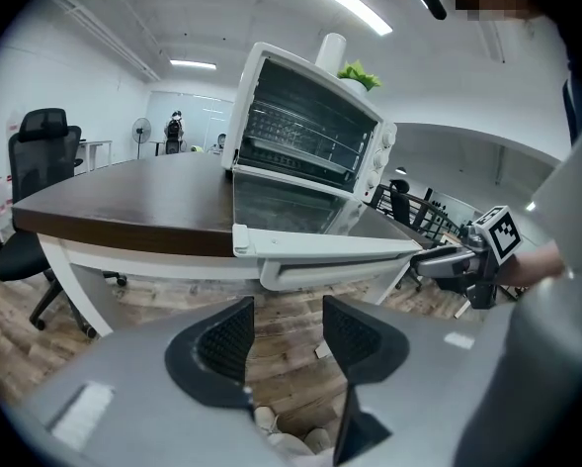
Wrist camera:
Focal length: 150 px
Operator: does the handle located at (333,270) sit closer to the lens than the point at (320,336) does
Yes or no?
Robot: Yes.
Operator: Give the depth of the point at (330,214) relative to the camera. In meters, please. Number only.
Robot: 0.209
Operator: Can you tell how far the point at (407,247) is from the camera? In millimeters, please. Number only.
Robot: 213
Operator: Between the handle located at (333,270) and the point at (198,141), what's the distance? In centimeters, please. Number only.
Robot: 533.2
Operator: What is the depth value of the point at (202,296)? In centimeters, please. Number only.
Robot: 80.7
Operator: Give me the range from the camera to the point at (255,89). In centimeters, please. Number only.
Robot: 20.5
